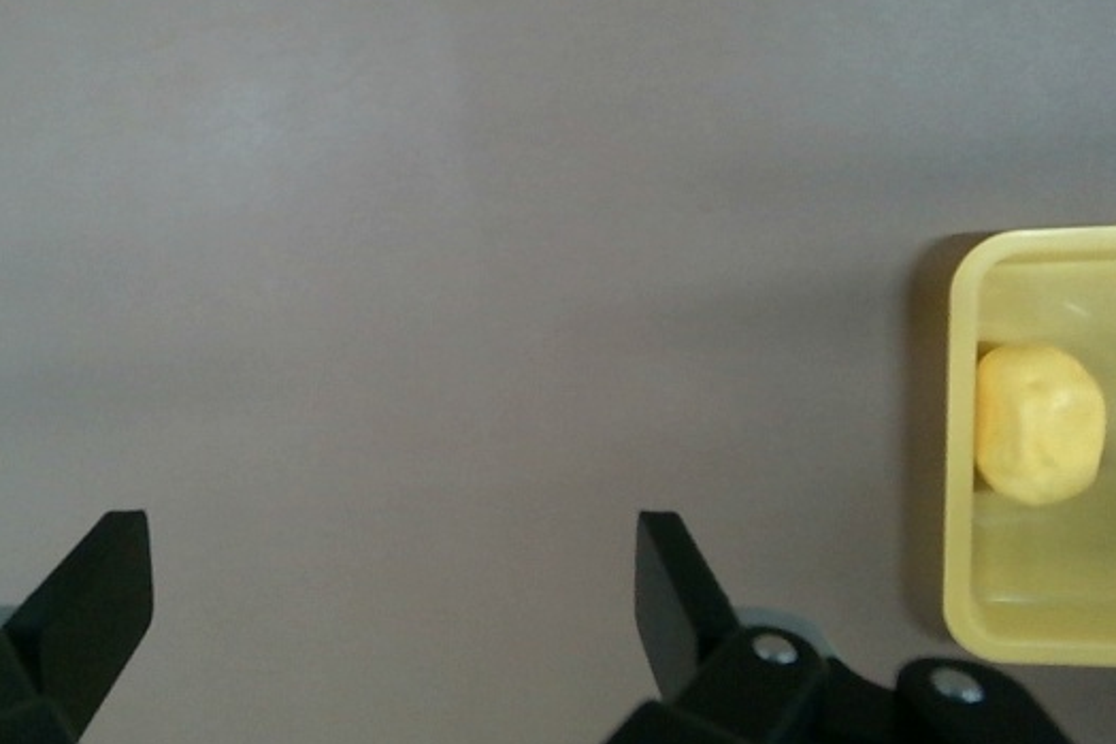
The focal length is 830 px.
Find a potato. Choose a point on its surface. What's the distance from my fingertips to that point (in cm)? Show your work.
Where the fingertips would meet: pixel (395, 566), depth ≈ 16.4 cm
Potato: pixel (1042, 421), depth ≈ 45.7 cm
Forward = object depth − fingertip depth = 45.7 − 16.4 = 29.3 cm
Right of the fingertips ≈ 34.3 cm
Down from the fingertips ≈ 3.1 cm
Distance = √(forward² + right² + down²) = √(29.3² + 34.3² + 3.1²) = 45.2 cm
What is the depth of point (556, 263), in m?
0.527
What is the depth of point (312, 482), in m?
0.569
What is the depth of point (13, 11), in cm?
55.9
